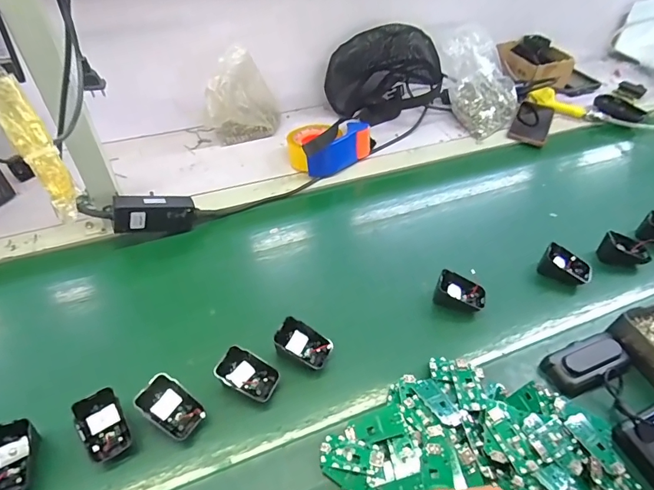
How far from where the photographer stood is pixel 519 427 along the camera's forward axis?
450 millimetres

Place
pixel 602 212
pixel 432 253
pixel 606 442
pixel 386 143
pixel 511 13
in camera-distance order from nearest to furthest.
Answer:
pixel 606 442, pixel 432 253, pixel 386 143, pixel 602 212, pixel 511 13

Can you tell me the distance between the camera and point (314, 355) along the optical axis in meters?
0.525

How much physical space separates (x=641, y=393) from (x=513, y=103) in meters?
0.638

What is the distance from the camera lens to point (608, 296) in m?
0.614

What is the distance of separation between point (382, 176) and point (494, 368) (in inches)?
15.65

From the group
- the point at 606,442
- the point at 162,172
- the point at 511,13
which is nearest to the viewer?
the point at 606,442

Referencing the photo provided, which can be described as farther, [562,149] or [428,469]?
[562,149]

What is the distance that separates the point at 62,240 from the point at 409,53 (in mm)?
759

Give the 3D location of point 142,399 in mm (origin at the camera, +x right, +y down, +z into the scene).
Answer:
(-198, 166, 451)

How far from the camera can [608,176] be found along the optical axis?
951 millimetres

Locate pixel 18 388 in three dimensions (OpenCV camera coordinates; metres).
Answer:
(-0.397, 0.185, 0.540)

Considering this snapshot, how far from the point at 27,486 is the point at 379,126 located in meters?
0.819

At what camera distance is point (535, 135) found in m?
1.050

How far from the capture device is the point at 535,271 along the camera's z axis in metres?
0.644

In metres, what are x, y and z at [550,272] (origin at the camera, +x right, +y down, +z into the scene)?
(0.337, 0.041, 0.632)

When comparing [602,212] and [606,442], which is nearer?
[606,442]

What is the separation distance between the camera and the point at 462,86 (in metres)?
0.928

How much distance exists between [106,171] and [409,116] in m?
0.646

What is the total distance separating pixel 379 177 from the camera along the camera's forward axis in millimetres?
788

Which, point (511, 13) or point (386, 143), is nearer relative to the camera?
point (386, 143)

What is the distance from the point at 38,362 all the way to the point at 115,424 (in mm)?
202

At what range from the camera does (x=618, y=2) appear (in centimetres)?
112.7
